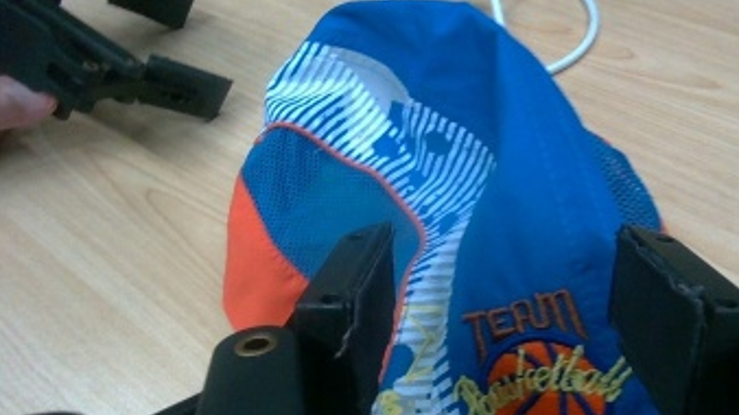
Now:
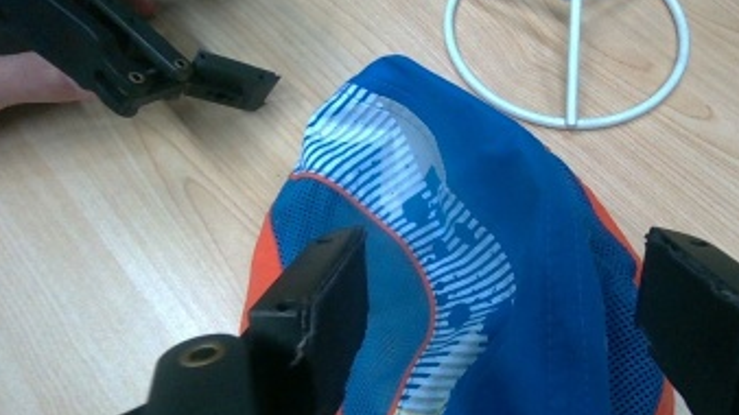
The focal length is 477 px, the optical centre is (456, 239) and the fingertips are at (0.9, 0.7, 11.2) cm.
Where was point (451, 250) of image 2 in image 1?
[427, 173]
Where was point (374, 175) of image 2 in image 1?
[341, 121]
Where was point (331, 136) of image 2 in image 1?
[292, 94]
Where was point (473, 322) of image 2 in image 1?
[460, 221]
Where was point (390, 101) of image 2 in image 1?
[343, 51]
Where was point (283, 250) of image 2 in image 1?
[259, 201]
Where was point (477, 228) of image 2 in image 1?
[448, 127]
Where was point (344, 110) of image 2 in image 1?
[301, 67]
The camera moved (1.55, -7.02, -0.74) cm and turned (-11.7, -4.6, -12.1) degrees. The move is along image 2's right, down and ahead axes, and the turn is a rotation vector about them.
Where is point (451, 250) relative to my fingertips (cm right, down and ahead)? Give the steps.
Same point in image 1: (427, 173)
Lens distortion: small
Corrected for the turn = (427, 173) rotated by (11.7, 4.6, 12.1) degrees = (491, 69)
Disparity in y = 69 - 250 = -181 px
Pixels from centre = 69 - 239 = -170 px
Depth = (focal length * move down - pixels from centre * move ahead) / disparity = (477 * (-7.02) - (-170) * (-0.74)) / (-181) = (-3348.54 - 125.8) / (-181) = -3474.34 / (-181) = 19.2 cm
Right of the camera = (x - centre x) * depth / focal length = (451 - 456) * 19.2 / 477 = -0.2 cm
Down from the camera = (y - centre y) * depth / focal length = (250 - 239) * 19.2 / 477 = 0.4 cm
Offset = (right, down, depth) - fingertips = (-0.2, 0.4, 19.2) - (0.9, 0.7, 11.2) = (-1.1, -0.3, 8.0) cm
Between the fingers? no
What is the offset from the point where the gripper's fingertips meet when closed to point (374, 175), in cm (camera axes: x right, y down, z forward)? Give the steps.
Same point in image 1: (341, 121)
Lens distortion: small
Corrected for the turn = (341, 121) rotated by (11.7, 4.6, 12.1) degrees = (413, -6)
Disparity in y = -6 - 175 = -181 px
Pixels from centre = -6 - 239 = -245 px
Depth = (focal length * move down - pixels from centre * move ahead) / disparity = (477 * (-7.02) - (-245) * (-0.74)) / (-181) = (-3348.54 - 181.3) / (-181) = -3529.84 / (-181) = 19.5 cm
Right of the camera = (x - centre x) * depth / focal length = (374 - 456) * 19.5 / 477 = -3.4 cm
Down from the camera = (y - centre y) * depth / focal length = (175 - 239) * 19.5 / 477 = -2.6 cm
Offset = (right, down, depth) - fingertips = (-3.4, -2.6, 19.5) - (0.9, 0.7, 11.2) = (-4.3, -3.3, 8.3) cm
Between the fingers? no
